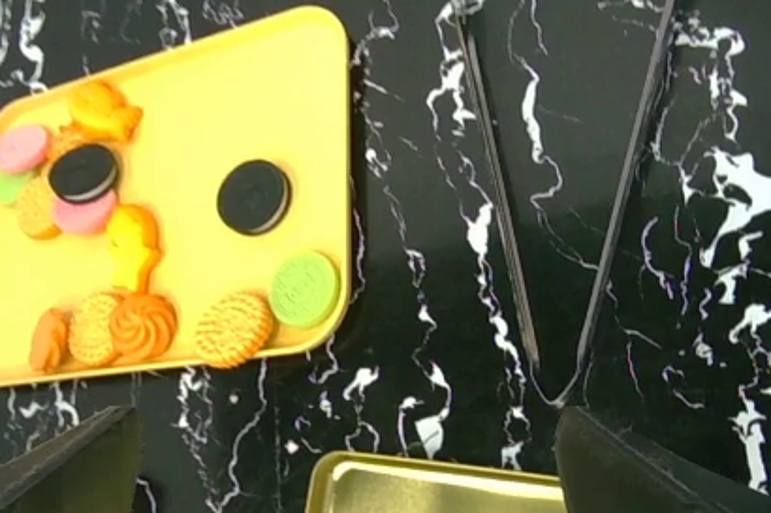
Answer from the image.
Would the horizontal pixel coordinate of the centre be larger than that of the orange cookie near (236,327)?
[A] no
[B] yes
B
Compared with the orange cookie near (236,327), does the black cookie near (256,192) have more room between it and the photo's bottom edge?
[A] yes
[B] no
A
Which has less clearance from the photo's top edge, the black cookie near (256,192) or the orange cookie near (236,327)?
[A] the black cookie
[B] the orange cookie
A
